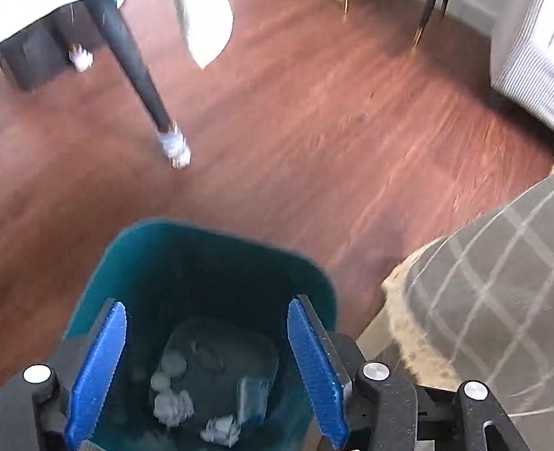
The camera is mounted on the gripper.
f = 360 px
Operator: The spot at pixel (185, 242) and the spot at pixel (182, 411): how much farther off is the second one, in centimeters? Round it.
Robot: 11 centimeters
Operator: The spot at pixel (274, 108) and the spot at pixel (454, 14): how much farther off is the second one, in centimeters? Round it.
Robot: 40 centimeters
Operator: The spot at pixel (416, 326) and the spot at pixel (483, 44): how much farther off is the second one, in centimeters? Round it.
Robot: 92 centimeters
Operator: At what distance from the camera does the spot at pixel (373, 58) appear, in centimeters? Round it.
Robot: 100 centimeters
